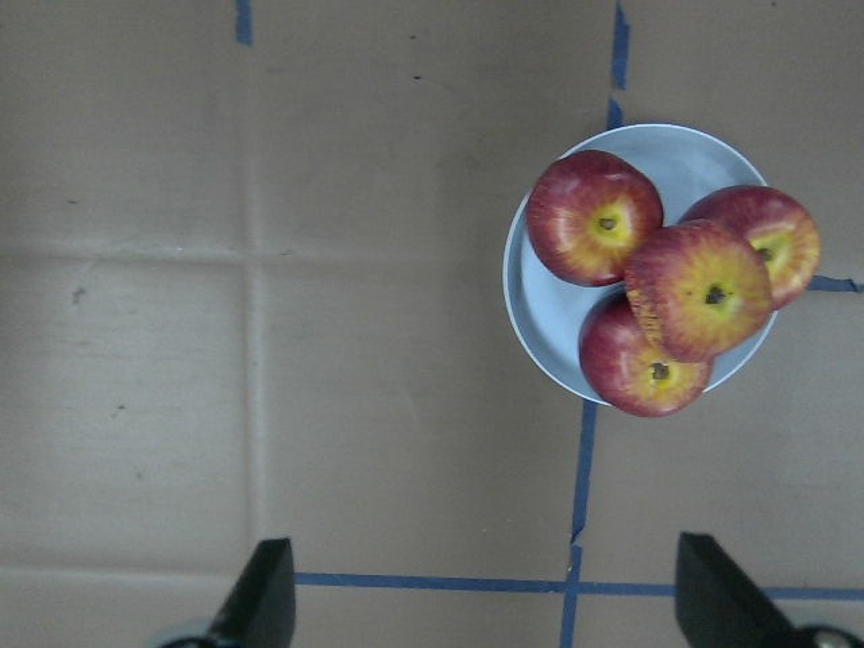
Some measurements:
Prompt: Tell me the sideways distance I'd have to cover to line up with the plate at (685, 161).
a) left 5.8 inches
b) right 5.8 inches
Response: b

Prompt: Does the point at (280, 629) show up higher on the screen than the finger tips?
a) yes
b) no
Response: b

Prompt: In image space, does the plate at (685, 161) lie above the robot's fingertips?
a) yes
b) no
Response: a

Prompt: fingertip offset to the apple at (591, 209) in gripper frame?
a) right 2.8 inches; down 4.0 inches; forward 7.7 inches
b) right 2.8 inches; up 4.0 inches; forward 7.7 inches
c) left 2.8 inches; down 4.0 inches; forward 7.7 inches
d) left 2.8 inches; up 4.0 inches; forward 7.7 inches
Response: b

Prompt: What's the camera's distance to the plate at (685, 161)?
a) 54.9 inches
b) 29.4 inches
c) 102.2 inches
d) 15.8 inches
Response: d

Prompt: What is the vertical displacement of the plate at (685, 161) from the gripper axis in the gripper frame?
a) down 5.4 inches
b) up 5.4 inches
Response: b

